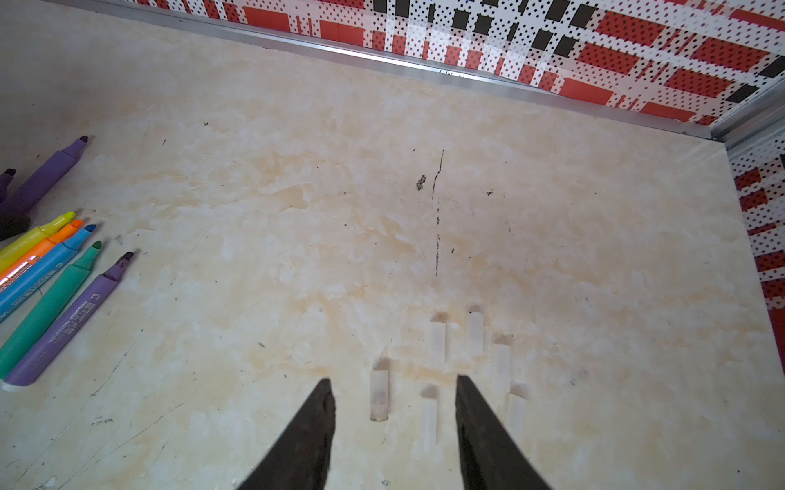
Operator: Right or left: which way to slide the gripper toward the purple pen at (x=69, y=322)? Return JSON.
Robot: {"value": "left"}
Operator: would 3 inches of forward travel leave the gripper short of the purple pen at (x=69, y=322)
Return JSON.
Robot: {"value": true}
